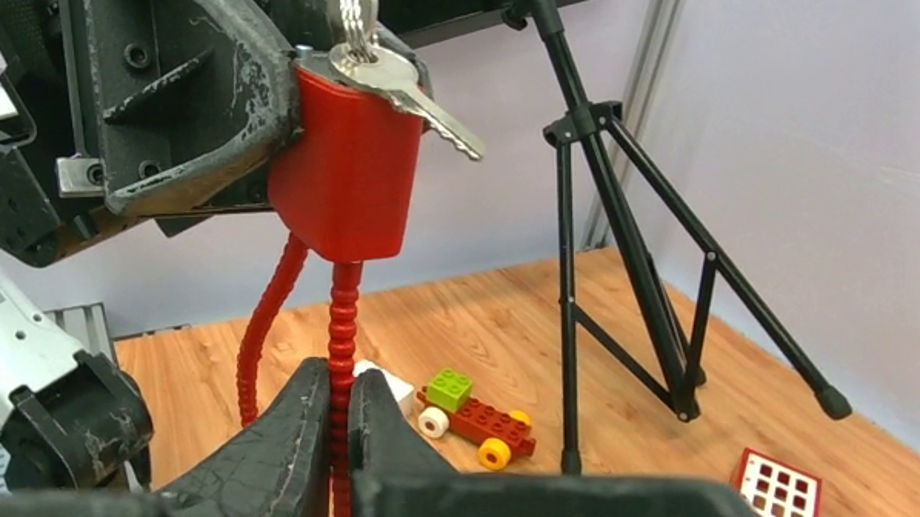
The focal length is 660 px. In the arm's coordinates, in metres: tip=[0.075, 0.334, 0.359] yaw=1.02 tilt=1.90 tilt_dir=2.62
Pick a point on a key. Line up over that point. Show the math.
Key: pixel (383, 76)
Spot straight below the gripper: (343, 376)
Error right in the image ≈ 0.004 m
Error up in the image ≈ -0.009 m (as if seen from straight overhead; perspective puts the point's pixel above the landing spot)
Image right, in the arm's axes = (cos(yaw), sin(yaw)) = (cos(1.02), sin(1.02)) = (0.523, 0.852)
Image up, in the arm's axes = (-sin(yaw), cos(yaw)) = (-0.852, 0.523)
Move = error right · image right + error up · image up = 0.004 · (0.523, 0.852) + (-0.009) · (-0.852, 0.523) = (0.010, -0.001) m
New position = tip + move = (0.075, 0.334) + (0.010, -0.001) = (0.085, 0.333) m
Distance to move = √(0.010² + (-0.001)²) = 0.010 m
Lined up before the move (within 0.02 m)? 0.010 < 0.02, so yes
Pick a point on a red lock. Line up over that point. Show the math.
Red lock: pixel (342, 176)
Spot straight below the gripper: (343, 376)
Error right in the image ≈ -0.002 m
Error up in the image ≈ -0.014 m (as if seen from straight overhead; perspective puts the point's pixel above the landing spot)
Image right, in the arm's axes = (cos(yaw), sin(yaw)) = (cos(1.02), sin(1.02)) = (0.523, 0.852)
Image up, in the arm's axes = (-sin(yaw), cos(yaw)) = (-0.852, 0.523)
Move = error right · image right + error up · image up = -0.002 · (0.523, 0.852) + (-0.014) · (-0.852, 0.523) = (0.011, -0.009) m
New position = tip + move = (0.075, 0.334) + (0.011, -0.009) = (0.086, 0.325) m
Distance to move = √(0.011² + (-0.009)²) = 0.014 m
Lined up before the move (within 0.02 m)? 0.014 < 0.02, so yes
